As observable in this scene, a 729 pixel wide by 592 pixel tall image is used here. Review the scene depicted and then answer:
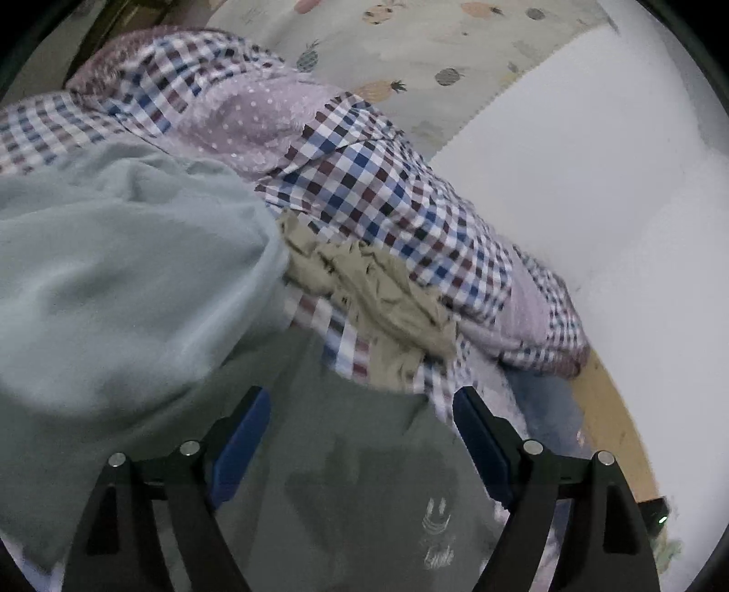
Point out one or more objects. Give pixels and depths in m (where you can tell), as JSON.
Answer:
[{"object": "pale blue-grey garment", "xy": [114, 283]}, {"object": "crumpled beige garment", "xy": [374, 291], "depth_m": 0.422}, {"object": "checked quilt", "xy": [364, 181], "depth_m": 0.491}, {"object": "white wall", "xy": [592, 181]}, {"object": "dark green T-shirt", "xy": [364, 464], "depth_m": 0.271}]

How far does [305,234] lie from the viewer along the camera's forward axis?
1.442 ft

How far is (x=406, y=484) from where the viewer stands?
0.943 ft

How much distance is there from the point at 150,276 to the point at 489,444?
177 mm

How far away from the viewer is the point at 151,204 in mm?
137

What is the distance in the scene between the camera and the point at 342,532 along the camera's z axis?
0.657 ft

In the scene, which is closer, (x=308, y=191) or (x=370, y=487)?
(x=370, y=487)

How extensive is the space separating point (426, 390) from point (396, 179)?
1.335 ft

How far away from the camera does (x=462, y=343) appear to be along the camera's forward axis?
0.735m

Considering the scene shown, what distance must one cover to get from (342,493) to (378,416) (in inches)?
4.65

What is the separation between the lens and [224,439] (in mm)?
74

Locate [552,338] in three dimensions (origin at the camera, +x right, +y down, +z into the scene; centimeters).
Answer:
(65.2, 7.7, 78.1)

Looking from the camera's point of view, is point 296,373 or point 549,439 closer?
point 296,373

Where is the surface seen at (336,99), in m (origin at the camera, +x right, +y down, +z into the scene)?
(-0.050, -0.465, 0.470)

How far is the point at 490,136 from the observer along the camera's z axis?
82.1 cm

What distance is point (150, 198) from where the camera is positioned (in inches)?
5.49

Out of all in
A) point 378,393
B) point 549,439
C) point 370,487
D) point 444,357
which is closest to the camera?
point 370,487

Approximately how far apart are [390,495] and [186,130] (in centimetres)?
64.2
